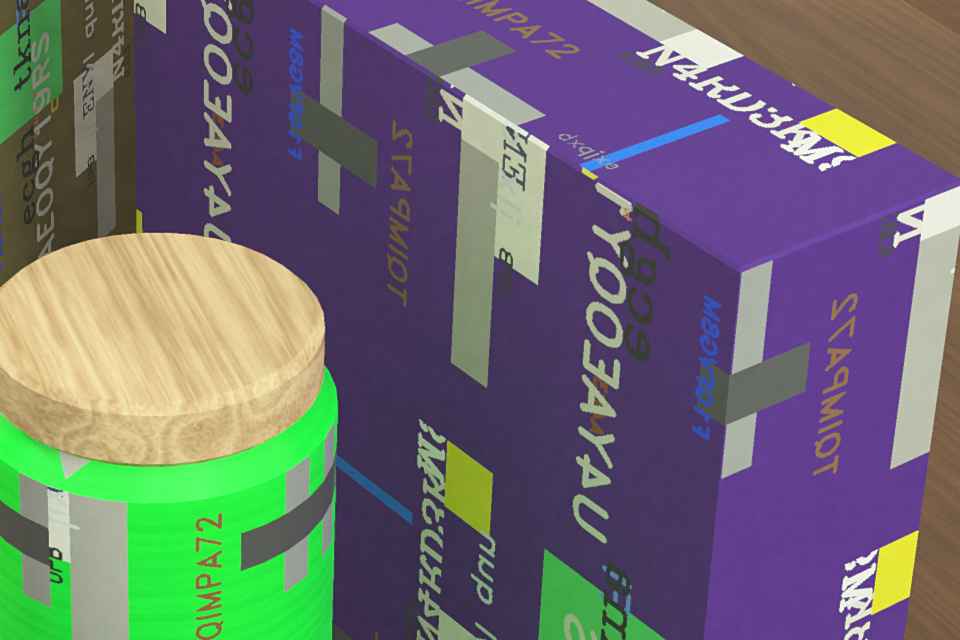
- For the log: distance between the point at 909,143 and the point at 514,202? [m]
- around 0.373 m
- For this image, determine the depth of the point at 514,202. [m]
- around 0.680 m
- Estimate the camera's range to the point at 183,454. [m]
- around 0.633 m
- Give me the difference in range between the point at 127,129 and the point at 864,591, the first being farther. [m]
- around 0.236 m
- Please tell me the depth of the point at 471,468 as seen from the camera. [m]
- around 0.724 m
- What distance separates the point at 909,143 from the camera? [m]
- around 1.030 m
